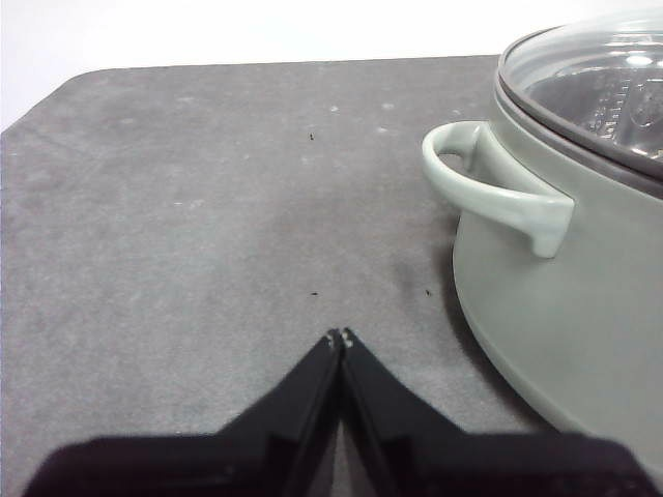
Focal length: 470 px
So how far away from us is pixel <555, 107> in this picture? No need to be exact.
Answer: 0.26 metres
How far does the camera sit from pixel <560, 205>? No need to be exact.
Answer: 0.16 metres
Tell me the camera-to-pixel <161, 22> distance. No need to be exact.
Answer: 0.68 metres
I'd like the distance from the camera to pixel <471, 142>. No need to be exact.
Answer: 0.22 metres
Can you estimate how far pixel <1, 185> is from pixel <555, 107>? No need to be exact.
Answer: 0.45 metres
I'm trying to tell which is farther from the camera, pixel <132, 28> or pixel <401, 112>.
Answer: pixel <132, 28>
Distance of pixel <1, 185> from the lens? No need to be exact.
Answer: 0.42 metres
